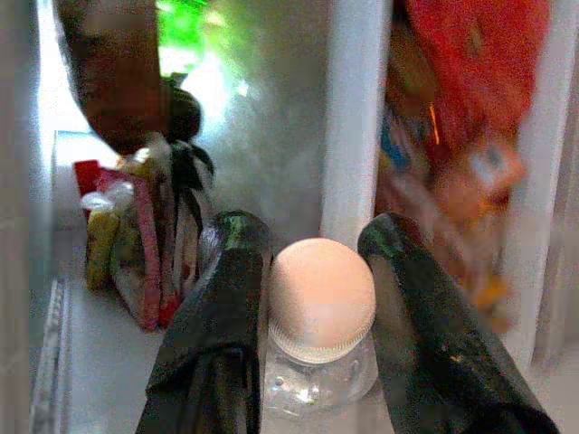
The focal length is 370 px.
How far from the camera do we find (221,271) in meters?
0.07

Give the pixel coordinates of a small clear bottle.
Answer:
[317, 363]

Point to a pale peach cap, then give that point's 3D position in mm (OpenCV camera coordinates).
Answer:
(322, 294), at (7, 18, 82)

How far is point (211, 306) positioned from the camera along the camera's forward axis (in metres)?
0.06

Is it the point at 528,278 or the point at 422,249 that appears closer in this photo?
the point at 422,249

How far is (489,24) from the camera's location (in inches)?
10.15

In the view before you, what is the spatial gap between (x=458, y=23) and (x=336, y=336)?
0.26 metres

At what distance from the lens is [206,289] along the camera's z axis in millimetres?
66

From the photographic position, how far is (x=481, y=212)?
0.30m

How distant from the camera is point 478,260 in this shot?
308 millimetres

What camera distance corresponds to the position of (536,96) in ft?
0.95

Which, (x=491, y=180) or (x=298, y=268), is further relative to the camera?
(x=491, y=180)

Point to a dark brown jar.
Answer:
(117, 72)

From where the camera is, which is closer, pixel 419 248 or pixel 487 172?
pixel 419 248

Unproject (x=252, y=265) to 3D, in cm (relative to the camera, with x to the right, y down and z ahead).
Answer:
(-0.8, 1.0, 7.4)

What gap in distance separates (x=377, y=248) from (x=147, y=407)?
5.6 centimetres

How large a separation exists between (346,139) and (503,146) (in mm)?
175

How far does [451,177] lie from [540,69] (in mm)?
104

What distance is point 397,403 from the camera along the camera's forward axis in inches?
2.87

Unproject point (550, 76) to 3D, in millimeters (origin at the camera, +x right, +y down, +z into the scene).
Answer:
(200, -107, 282)
